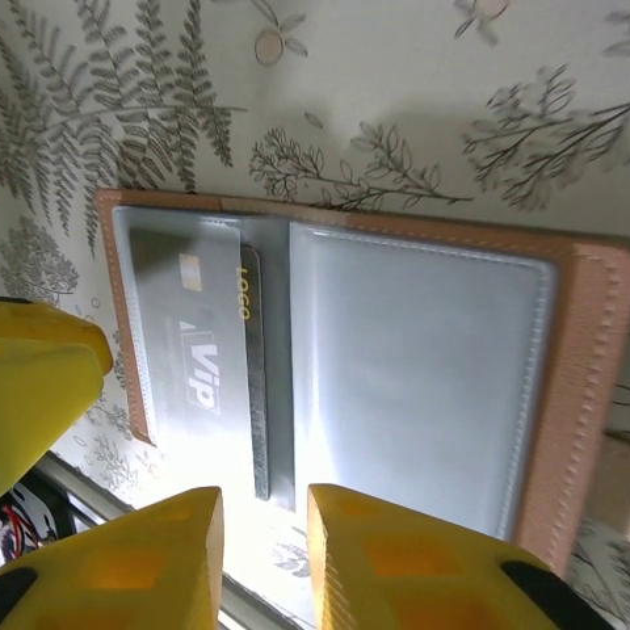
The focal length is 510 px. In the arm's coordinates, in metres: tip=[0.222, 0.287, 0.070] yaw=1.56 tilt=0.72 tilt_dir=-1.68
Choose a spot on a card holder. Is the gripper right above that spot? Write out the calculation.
Card holder: pixel (441, 360)
Where the gripper would land: (387, 405)
Offset right in the picture ≈ 0.012 m
Offset up in the picture ≈ 0.016 m
Picture right, in the arm's axes = (cos(yaw), sin(yaw)) = (cos(1.56), sin(1.56)) = (0.011, 1.000)
Picture up, in the arm's axes = (-sin(yaw), cos(yaw)) = (-1.000, 0.011)
Move = offset right × picture right + offset up × picture up = 0.012 × (0.011, 1.000) + 0.016 × (-1.000, 0.011) = (-0.016, 0.012) m
Goal = tip + move = (0.222, 0.287) + (-0.016, 0.012) = (0.206, 0.299) m
Length of the move = √((-0.016)² + 0.012²) = 0.02000 m
Lined up (within 0.02 m)? 0.02000 ≥ 0.02, so no
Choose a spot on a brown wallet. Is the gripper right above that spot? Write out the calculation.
Brown wallet: pixel (599, 272)
Where the gripper would land: (387, 405)
Offset right in the picture ≈ 0.037 m
Offset up in the picture ≈ 0.039 m
Picture right, in the arm's axes = (cos(yaw), sin(yaw)) = (cos(1.56), sin(1.56)) = (0.011, 1.000)
Picture up, in the arm's axes = (-sin(yaw), cos(yaw)) = (-1.000, 0.011)
Move = offset right × picture right + offset up × picture up = 0.037 × (0.011, 1.000) + 0.039 × (-1.000, 0.011) = (-0.039, 0.037) m
Goal = tip + move = (0.222, 0.287) + (-0.039, 0.037) = (0.183, 0.324) m
Length of the move = √((-0.039)² + 0.037²) = 0.054 m
Lined up (within 0.02 m)? 0.054 ≥ 0.02, so no
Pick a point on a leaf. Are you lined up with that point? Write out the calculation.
Leaf: pixel (292, 42)
Where the gripper would land: (387, 405)
Offset right in the picture ≈ -0.035 m
Offset up in the picture ≈ 0.084 m
Picture right, in the arm's axes = (cos(yaw), sin(yaw)) = (cos(1.56), sin(1.56)) = (0.011, 1.000)
Picture up, in the arm's axes = (-sin(yaw), cos(yaw)) = (-1.000, 0.011)
Move = offset right × picture right + offset up × picture up = -0.035 × (0.011, 1.000) + 0.084 × (-1.000, 0.011) = (-0.084, -0.034) m
Goal = tip + move = (0.222, 0.287) + (-0.084, -0.034) = (0.138, 0.253) m
Length of the move = √((-0.084)² + (-0.034)²) = 0.091 m
Lined up (within 0.02 m)? 0.091 ≥ 0.02, so no
